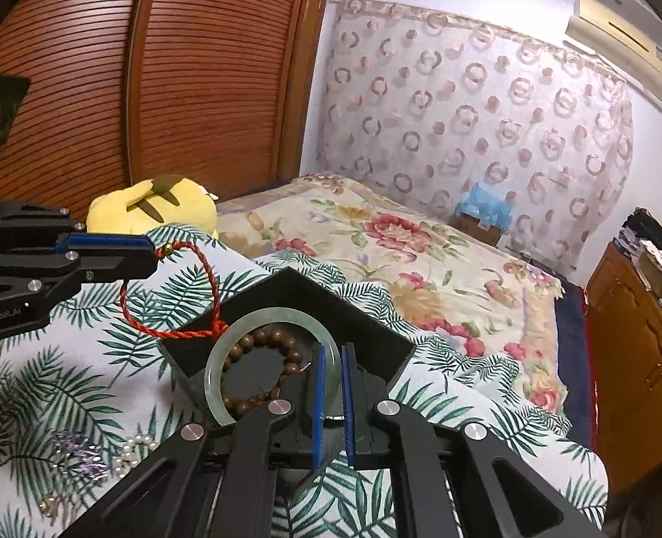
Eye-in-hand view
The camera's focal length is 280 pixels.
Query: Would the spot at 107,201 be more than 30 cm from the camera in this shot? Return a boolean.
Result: True
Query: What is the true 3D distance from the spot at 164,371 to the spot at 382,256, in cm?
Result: 81.1
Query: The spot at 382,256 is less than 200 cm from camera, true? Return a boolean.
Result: True
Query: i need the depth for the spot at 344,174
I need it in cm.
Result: 217.5
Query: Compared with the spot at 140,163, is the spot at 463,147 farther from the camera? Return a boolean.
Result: True
